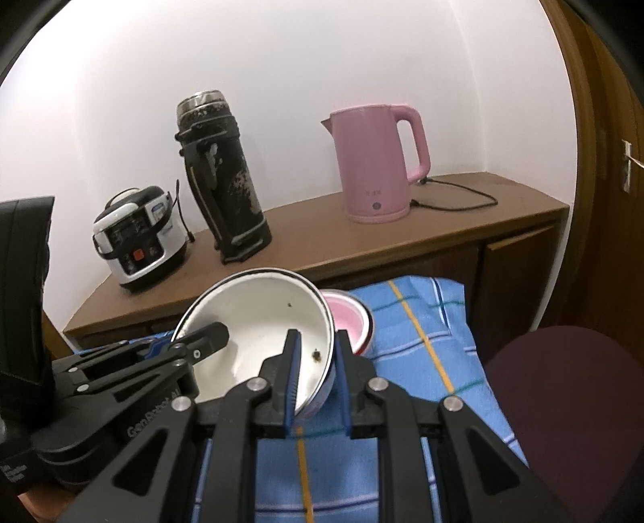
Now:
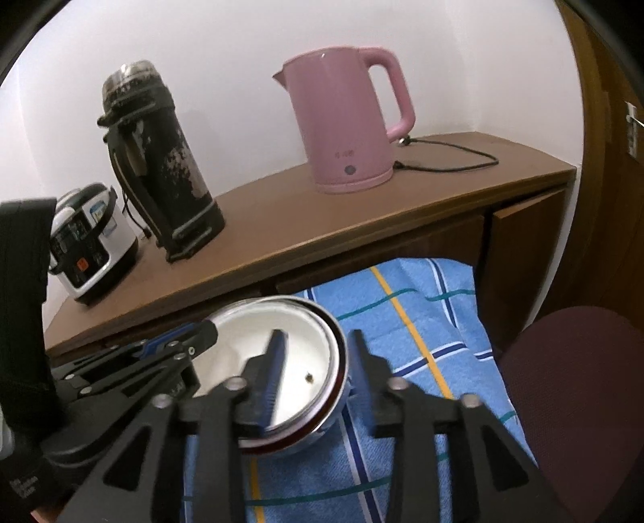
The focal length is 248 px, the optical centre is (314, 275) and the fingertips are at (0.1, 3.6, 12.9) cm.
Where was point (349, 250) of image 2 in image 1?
[371, 267]
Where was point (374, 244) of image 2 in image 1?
[391, 264]
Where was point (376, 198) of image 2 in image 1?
[395, 229]
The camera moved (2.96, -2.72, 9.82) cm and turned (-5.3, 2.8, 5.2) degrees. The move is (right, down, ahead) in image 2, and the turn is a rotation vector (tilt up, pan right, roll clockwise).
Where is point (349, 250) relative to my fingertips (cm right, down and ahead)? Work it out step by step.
In image 1: (371, 267)
Lens distortion: too large to triangulate
Estimated depth ≈ 29.5 cm
Right of the camera = (x - centre x) × depth / focal length = (349 - 314) × 29.5 / 248 = 4.2 cm
Down from the camera = (y - centre y) × depth / focal length = (250 - 275) × 29.5 / 248 = -3.0 cm
From the fingertips = (right, down, depth) - fingertips = (4.2, -3.0, 29.5) - (0.1, 3.6, 12.9) = (4.1, -6.6, 16.6) cm
Between the fingers? no
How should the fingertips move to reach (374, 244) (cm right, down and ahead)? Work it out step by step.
In image 1: (391, 264)
Lens distortion: small
With the camera's turn undone = (391, 264) rotated by (5.3, -2.8, -5.2) degrees = (376, 235)
Shift in y = 235 - 244 = -9 px, too small to triangulate
Estimated depth ≈ 29.7 cm
Right of the camera ≈ 7.4 cm
Down from the camera ≈ -3.8 cm
From the fingertips = (right, down, depth) - fingertips = (7.4, -3.8, 29.7) - (0.1, 3.6, 12.9) = (7.3, -7.4, 16.8) cm
Between the fingers? no
